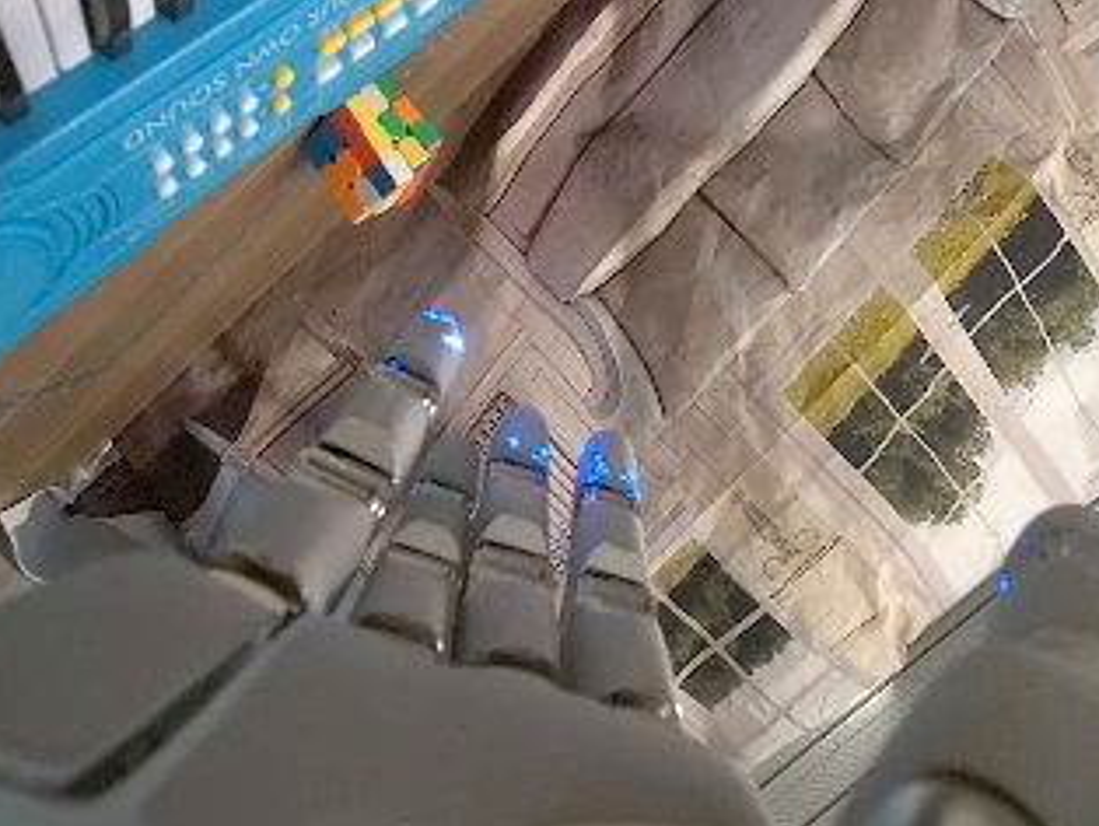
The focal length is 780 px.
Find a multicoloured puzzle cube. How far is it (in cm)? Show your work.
Pixel: (372, 145)
Edge pixels: (325, 184), (421, 120)
Size in pixels = sqrt((421 - 325)^2 + (184 - 120)^2) = 115 px
Real size ≈ 7.4 cm
Distance from the camera = focal length * real size / size in pixels = 780 * 7.4 / 115 = 50.2 cm
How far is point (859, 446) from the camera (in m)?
0.886
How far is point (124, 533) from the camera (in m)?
0.858
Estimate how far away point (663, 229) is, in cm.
87.0
